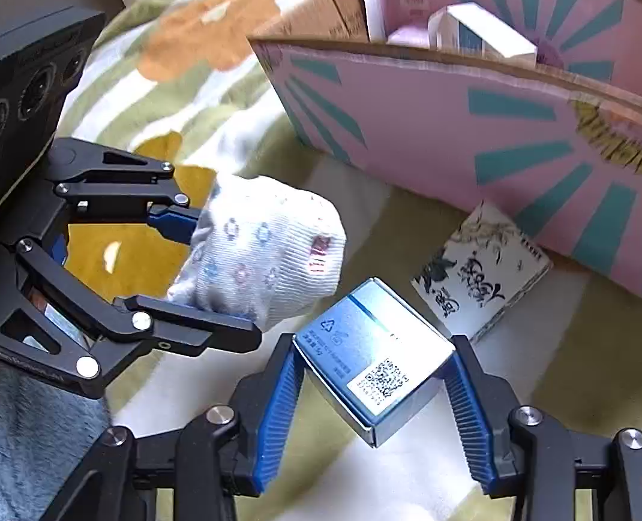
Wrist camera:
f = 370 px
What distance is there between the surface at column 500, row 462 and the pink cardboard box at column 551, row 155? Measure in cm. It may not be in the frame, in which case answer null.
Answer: 12.7 centimeters
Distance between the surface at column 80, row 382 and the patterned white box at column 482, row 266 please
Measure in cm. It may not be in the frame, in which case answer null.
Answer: 18.0 centimeters
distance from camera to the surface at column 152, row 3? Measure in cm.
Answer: 50.8 centimeters
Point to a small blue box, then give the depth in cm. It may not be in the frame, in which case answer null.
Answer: column 377, row 361, 10.2 centimeters
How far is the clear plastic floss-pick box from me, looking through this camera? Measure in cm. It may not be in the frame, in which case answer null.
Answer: null
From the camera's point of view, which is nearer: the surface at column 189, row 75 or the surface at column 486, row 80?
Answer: the surface at column 486, row 80
